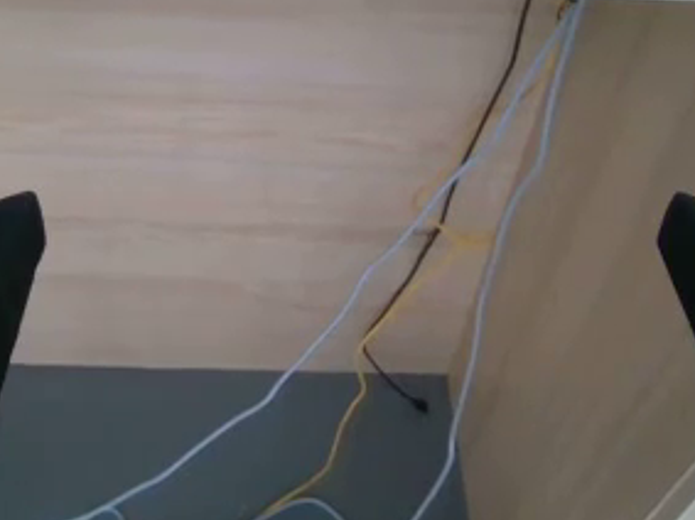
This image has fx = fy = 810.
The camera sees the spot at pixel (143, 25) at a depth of 31.8 inches.
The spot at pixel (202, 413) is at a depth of 46.7 inches.
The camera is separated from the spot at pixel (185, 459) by 44.8 inches.
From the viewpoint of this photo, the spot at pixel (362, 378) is 49.3 inches away.
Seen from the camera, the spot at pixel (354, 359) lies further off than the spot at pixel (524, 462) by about 11.3 inches.
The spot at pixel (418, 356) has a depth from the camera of 48.8 inches.
